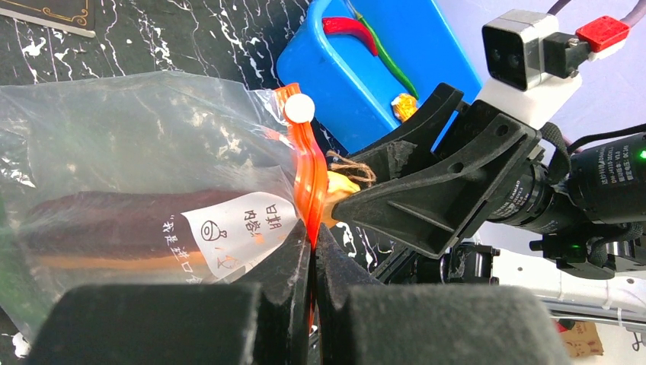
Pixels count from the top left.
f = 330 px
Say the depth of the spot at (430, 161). 247 millimetres
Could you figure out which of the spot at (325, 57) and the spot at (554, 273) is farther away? the spot at (554, 273)
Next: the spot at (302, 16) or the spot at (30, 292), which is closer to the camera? the spot at (30, 292)
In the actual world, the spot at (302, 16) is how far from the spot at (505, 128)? 426 millimetres
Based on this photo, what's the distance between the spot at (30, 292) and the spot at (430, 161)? 346 millimetres
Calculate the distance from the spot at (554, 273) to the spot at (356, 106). 362 millimetres
